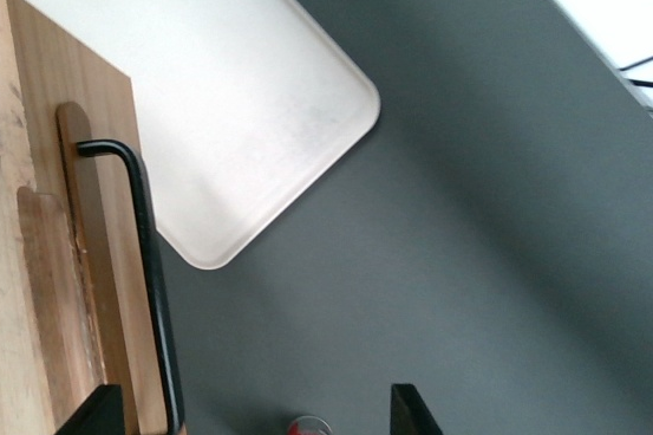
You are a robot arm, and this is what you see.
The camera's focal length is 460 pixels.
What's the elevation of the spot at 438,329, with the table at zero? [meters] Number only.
0.000
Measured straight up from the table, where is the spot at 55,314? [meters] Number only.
0.321
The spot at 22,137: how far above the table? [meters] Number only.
0.320
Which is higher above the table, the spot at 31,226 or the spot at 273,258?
spot at 31,226
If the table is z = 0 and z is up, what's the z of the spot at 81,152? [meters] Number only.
0.284
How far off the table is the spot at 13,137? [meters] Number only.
0.320
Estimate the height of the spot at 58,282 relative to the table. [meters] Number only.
0.315
